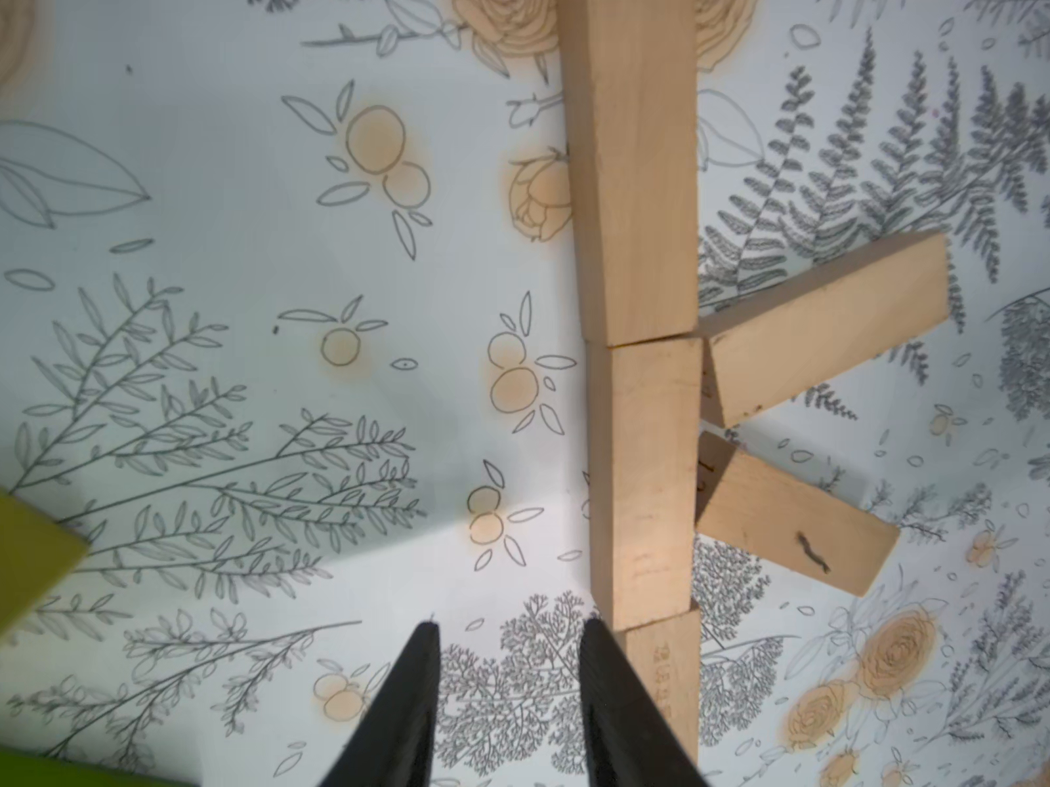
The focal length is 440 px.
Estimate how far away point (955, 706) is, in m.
0.20
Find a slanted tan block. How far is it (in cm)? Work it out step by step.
Location: (766, 512)
Edge pixels: (763, 557), (801, 481)
Span in the image = √((801 - 763)² + (557 - 481)²) = 85 px
Actual span ≈ 2.4 cm
Depth = focal length × actual span / span in the image = 440 × 2.4 / 85 = 12.4 cm
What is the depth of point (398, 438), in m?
0.11
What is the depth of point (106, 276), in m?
0.09
